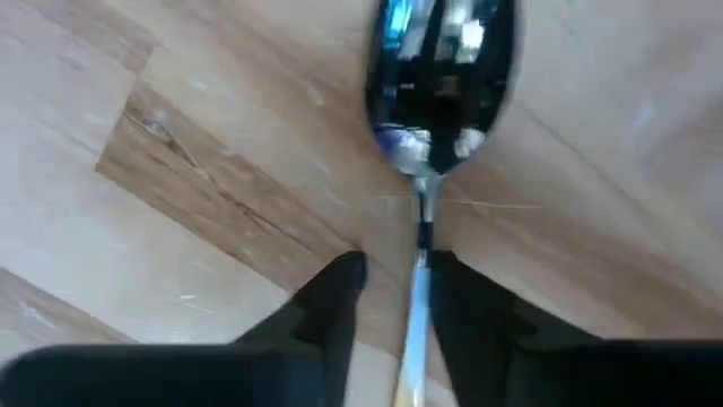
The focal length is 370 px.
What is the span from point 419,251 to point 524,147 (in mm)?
37

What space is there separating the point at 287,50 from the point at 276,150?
0.024 meters

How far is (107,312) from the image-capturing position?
4.30 inches

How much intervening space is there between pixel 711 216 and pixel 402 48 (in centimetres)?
9.0

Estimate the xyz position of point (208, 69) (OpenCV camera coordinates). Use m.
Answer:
(-0.036, -0.032, 0.087)

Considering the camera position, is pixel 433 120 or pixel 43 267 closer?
pixel 433 120

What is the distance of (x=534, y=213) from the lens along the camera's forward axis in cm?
9.5

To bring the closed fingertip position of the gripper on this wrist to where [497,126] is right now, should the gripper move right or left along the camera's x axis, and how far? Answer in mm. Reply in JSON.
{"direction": "right", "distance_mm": 23}

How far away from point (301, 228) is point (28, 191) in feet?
0.245

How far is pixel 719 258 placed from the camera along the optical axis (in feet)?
0.317

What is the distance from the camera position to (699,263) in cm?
9.7

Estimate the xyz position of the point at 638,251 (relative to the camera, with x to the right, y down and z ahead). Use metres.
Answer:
(0.075, 0.013, 0.097)

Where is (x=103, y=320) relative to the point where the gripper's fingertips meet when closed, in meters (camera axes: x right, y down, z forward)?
(-0.088, 0.017, 0.001)

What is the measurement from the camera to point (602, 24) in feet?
0.267

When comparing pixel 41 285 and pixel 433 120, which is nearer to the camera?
pixel 433 120

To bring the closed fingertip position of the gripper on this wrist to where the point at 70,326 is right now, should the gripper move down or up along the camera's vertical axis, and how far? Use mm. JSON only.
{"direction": "down", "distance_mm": 19}

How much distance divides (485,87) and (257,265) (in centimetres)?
7.4

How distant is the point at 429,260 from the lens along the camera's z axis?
0.100 meters

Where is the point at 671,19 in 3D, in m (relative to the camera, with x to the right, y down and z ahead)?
(0.069, -0.041, 0.080)

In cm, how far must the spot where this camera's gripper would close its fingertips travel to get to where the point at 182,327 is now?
6.6

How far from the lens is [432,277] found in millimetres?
96

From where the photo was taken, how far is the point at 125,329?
0.111m

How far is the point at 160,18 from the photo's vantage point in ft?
0.277

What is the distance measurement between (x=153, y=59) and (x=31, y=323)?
0.091 meters
